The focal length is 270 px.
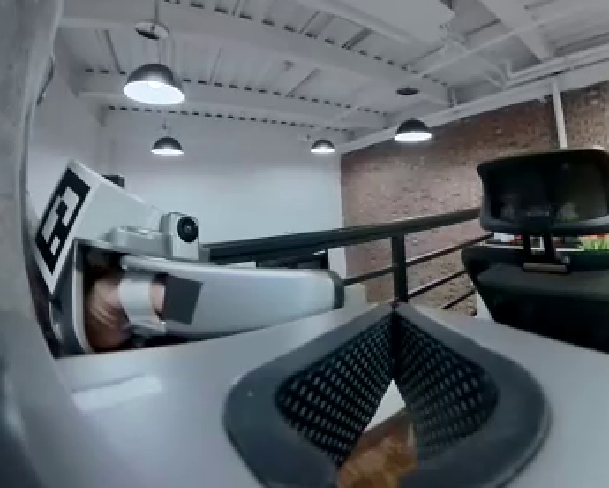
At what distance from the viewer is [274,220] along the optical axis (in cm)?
630.6

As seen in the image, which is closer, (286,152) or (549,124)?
(549,124)

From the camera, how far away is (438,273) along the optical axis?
4.70m

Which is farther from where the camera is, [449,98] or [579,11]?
[449,98]

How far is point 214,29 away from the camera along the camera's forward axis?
2.18 metres

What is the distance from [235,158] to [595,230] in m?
6.05

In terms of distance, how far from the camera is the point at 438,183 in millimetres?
4284

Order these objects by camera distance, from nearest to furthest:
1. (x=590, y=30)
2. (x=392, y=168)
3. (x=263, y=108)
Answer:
1. (x=590, y=30)
2. (x=263, y=108)
3. (x=392, y=168)

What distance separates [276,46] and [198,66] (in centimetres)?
156.7

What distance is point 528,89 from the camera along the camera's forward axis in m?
2.32

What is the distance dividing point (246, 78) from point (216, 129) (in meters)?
1.92

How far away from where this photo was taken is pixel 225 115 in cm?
541.2

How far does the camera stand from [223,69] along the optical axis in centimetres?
346.0

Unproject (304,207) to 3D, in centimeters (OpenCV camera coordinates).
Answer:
(-1.8, -85.9, 654.8)

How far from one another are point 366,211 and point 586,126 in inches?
193.26

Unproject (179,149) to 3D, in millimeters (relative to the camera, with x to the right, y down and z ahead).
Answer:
(-2135, -1438, 4326)

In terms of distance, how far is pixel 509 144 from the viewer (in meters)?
2.92

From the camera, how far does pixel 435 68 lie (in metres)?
2.32

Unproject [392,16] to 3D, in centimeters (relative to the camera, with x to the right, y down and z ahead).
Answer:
(62.8, -193.0, 167.4)

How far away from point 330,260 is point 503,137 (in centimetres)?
552.0

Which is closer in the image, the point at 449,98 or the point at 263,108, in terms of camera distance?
the point at 449,98

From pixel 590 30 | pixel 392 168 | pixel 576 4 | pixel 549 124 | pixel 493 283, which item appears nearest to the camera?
pixel 493 283

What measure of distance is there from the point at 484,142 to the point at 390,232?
3.41m
